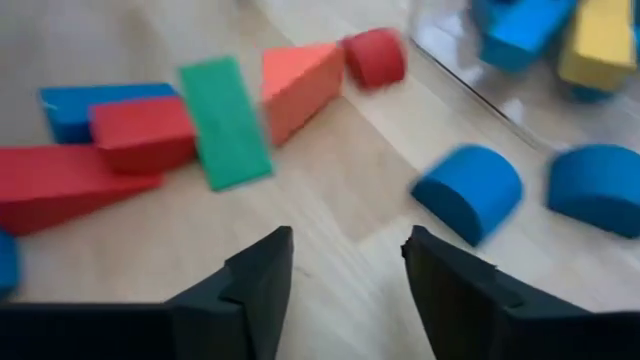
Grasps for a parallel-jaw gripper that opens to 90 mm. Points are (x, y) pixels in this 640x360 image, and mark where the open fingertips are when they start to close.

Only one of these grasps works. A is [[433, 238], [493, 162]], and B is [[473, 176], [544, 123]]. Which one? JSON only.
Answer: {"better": "A", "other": "finger_hits_object"}

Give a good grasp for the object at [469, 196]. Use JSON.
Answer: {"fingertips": [[436, 142], [497, 267]]}

